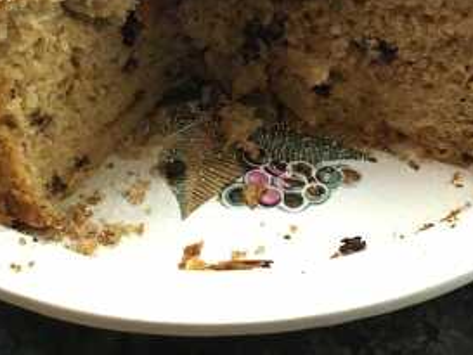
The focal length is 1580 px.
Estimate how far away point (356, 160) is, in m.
0.517
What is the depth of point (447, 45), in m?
0.505
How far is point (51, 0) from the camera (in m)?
0.478
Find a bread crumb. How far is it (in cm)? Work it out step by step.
Location: (220, 265)
Edge pixels: (181, 258), (272, 264)
Size in pixels = √((272 - 181)² + (264 - 258)²) = 91 px
True size ≈ 2.8 cm
Distance = focal length × true size / size in pixels = 1580 × 2.8 / 91 = 48.6 cm
